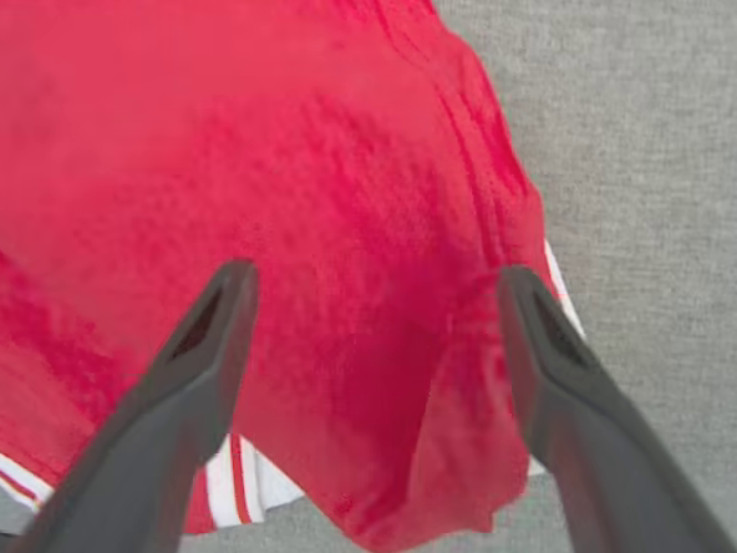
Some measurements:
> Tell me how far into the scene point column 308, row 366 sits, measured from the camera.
The estimated depth of point column 308, row 366 from the camera is 172 millimeters.
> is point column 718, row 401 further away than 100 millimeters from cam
yep
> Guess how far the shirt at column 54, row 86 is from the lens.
The camera is separated from the shirt at column 54, row 86 by 172 millimeters.
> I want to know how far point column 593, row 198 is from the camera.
From the lens, point column 593, row 198 is about 177 millimeters away.
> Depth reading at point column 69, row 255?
The image puts point column 69, row 255 at a depth of 170 millimeters.
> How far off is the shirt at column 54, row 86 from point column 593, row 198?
Point column 593, row 198 and the shirt at column 54, row 86 sit about 161 millimeters from each other.
